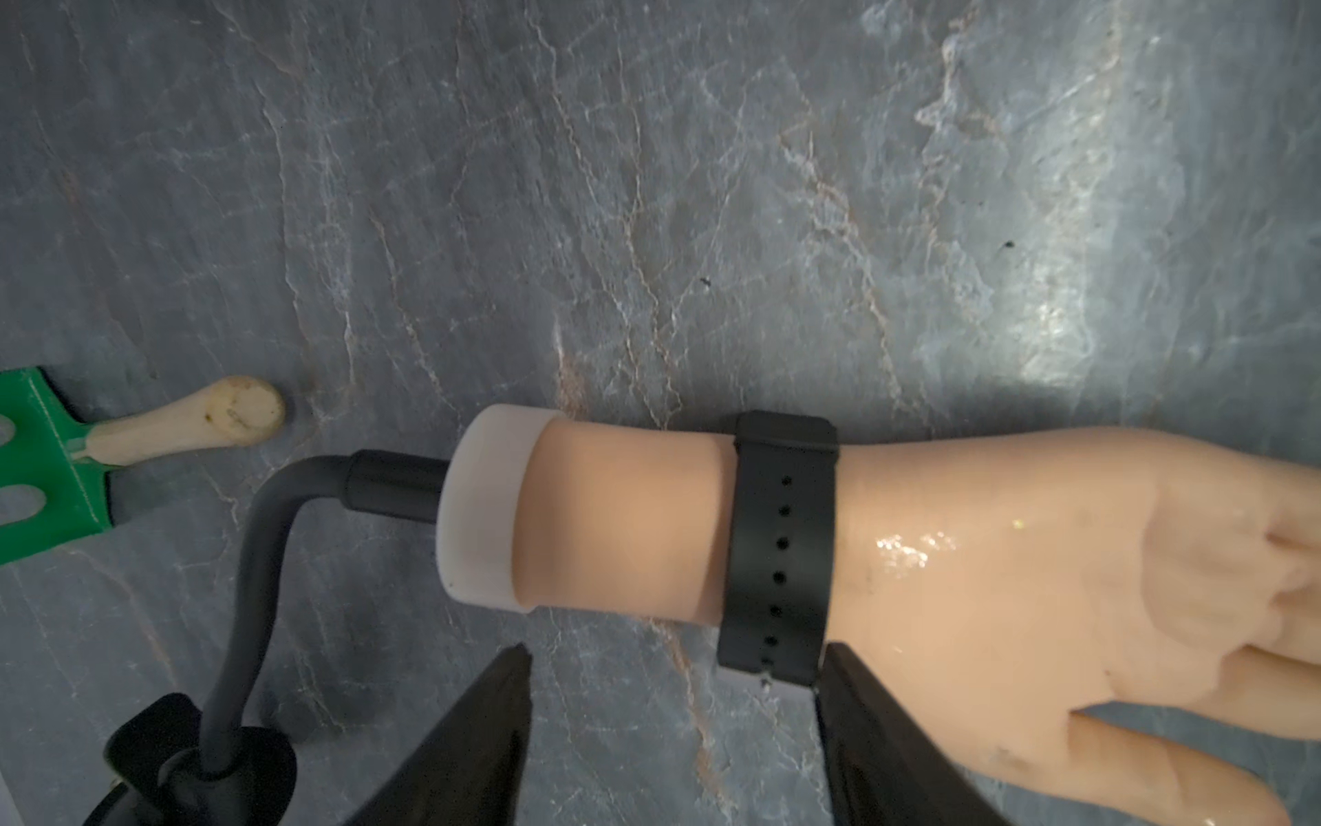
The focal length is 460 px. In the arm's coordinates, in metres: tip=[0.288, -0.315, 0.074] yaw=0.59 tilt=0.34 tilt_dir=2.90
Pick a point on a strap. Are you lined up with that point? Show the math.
Strap: pixel (781, 520)
Going straight down, the gripper lands at: (683, 613)
Gap right in the picture ≈ 0.021 m
Gap up in the picture ≈ 0.027 m
Picture right, in the arm's axes = (cos(yaw), sin(yaw)) = (cos(0.59), sin(0.59)) = (0.831, 0.556)
Picture up, in the arm's axes = (-sin(yaw), cos(yaw)) = (-0.556, 0.831)
Move = gap right × picture right + gap up × picture up = 0.021 × (0.831, 0.556) + 0.027 × (-0.556, 0.831) = (0.002, 0.034) m
Target = tip + move = (0.288, -0.315) + (0.002, 0.034) = (0.290, -0.281) m
Distance to move = √(0.002² + 0.034²) = 0.034 m
Lined up (within 0.02 m)? 0.034 ≥ 0.02, so no
